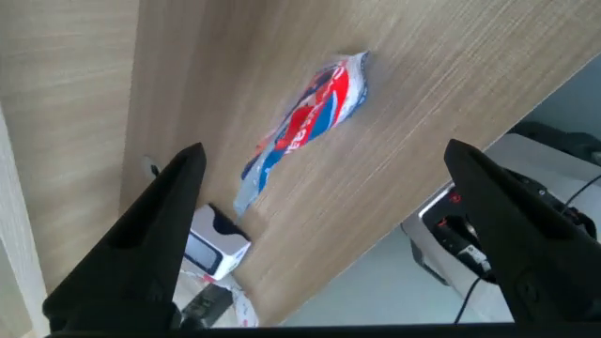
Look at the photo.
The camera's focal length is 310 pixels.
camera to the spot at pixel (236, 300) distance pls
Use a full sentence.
The z-distance from the camera to the spot at pixel (236, 300) is 23.1 in.
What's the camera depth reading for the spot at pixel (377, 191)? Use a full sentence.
From the viewpoint of this photo, the spot at pixel (377, 191) is 14.8 in away.
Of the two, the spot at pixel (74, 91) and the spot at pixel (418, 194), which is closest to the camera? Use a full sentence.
The spot at pixel (74, 91) and the spot at pixel (418, 194) differ in depth, and the closer of them is the spot at pixel (418, 194).
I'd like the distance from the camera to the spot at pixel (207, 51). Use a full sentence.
The camera sees the spot at pixel (207, 51) at a depth of 16.4 in.
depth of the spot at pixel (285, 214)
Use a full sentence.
From the lens, the spot at pixel (285, 214) is about 18.5 in away.
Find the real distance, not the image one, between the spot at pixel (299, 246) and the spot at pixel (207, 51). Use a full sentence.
The spot at pixel (207, 51) lies at a distance from the spot at pixel (299, 246) of about 12.5 in.
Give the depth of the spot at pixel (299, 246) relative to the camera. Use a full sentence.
The spot at pixel (299, 246) lies at roughly 19.1 in from the camera.
